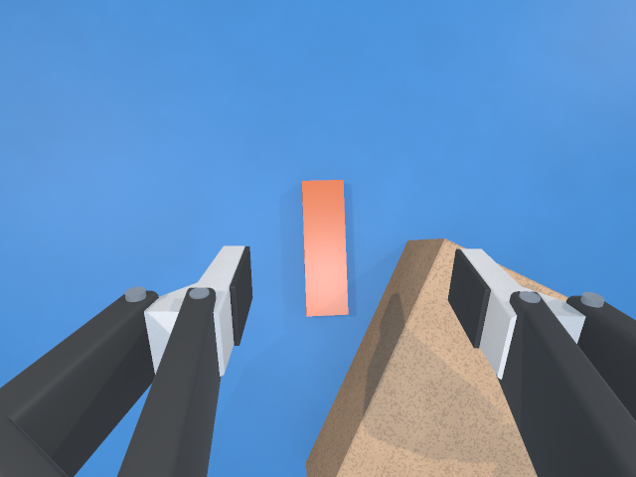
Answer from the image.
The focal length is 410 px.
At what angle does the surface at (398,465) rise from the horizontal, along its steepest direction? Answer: 0 deg
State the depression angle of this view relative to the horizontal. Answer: 87 deg
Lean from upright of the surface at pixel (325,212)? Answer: 90 deg
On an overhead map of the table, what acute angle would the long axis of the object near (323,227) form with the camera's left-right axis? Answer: 88 deg
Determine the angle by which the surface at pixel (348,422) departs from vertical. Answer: 0 deg
